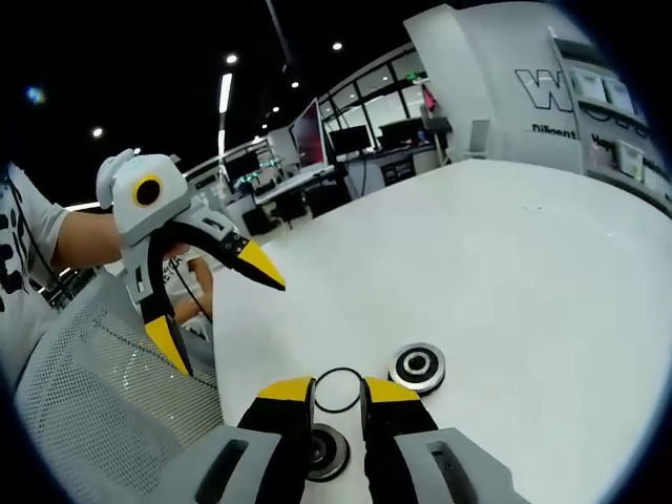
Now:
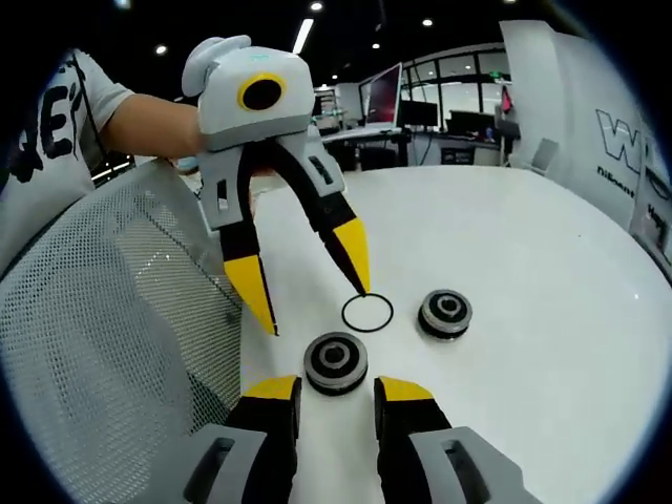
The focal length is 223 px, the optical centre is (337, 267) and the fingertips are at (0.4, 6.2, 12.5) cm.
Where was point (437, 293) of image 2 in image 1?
[403, 351]
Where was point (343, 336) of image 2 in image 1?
[320, 428]
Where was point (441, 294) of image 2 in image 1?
[407, 352]
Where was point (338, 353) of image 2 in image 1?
[316, 449]
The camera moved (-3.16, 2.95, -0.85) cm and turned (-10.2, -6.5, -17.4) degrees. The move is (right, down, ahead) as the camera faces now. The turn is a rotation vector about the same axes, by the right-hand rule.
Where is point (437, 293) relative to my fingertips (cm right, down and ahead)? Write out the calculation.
Match in image 1: (403, 351)
Lens distortion: too large to triangulate
Estimated depth ≈ 16.7 cm
Right of the camera ≈ 8.1 cm
Down from the camera ≈ 2.1 cm
Offset = (right, down, depth) − fingertips = (8.1, 2.1, 16.7) − (0.4, 6.2, 12.5) = (7.7, -4.1, 4.2) cm
Would closing now pinch that exact spot? no
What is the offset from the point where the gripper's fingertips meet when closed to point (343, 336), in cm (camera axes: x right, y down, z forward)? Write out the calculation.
Match in image 1: (320, 428)
Lens distortion: too large to triangulate
Estimated depth ≈ 14.8 cm
Right of the camera = (x − centre x) × depth ÷ focal length = (343 − 337) × 14.8 ÷ 223 = 0.4 cm
Down from the camera = (y − centre y) × depth ÷ focal length = (336 − 267) × 14.8 ÷ 223 = 4.6 cm
Offset = (right, down, depth) − fingertips = (0.4, 4.6, 14.8) − (0.4, 6.2, 12.5) = (0.0, -1.6, 2.3) cm
Would closing now pinch that exact spot? no
